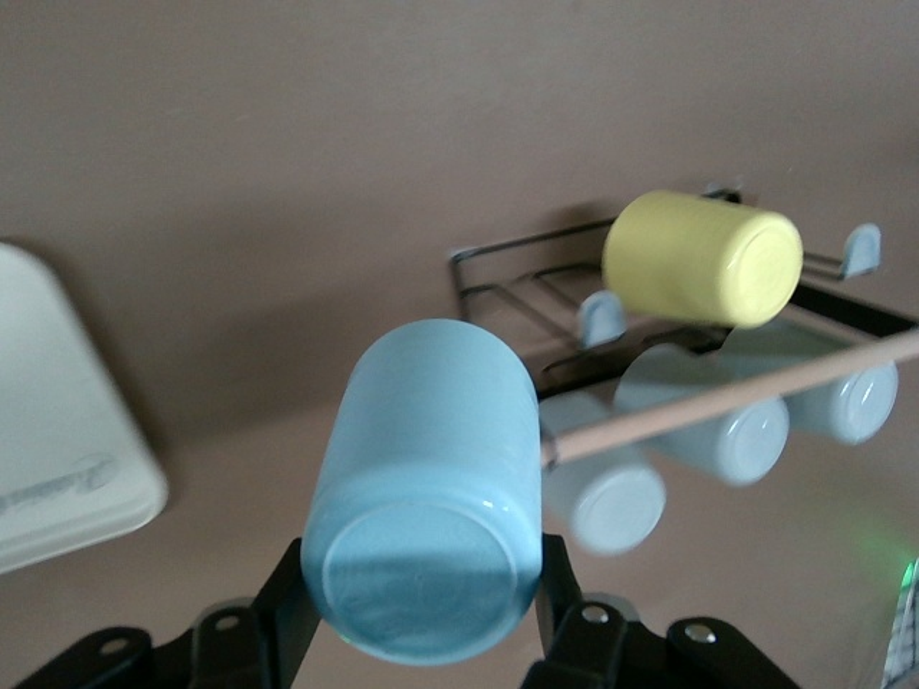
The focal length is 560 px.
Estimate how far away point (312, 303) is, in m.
0.396
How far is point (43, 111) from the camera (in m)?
0.320
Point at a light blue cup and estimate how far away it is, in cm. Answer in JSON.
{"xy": [422, 553], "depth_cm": 12.3}
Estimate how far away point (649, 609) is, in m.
0.594
